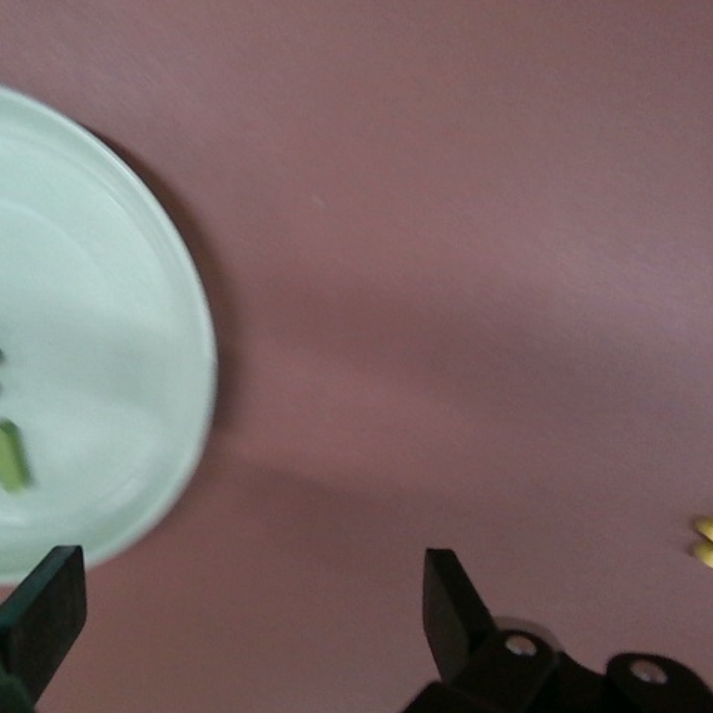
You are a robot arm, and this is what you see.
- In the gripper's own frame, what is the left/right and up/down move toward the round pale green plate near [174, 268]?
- left: 1.3 in, up: 3.7 in
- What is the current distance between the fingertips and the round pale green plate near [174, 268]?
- roughly 4.5 in
